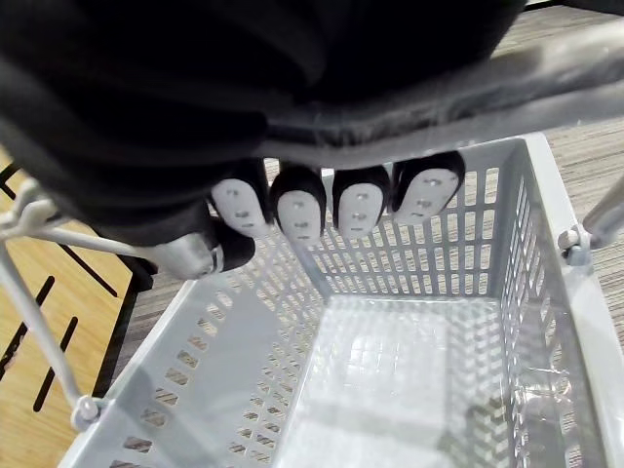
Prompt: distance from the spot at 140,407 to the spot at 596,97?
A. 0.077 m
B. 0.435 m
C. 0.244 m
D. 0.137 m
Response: C. 0.244 m

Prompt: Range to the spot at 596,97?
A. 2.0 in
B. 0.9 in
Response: A. 2.0 in

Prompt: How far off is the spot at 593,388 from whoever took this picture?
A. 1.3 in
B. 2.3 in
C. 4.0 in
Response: C. 4.0 in

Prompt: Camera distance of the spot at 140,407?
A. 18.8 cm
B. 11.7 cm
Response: A. 18.8 cm

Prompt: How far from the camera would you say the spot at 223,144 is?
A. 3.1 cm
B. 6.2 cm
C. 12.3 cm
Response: B. 6.2 cm

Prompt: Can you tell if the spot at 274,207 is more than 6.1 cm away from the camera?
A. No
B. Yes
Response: B. Yes

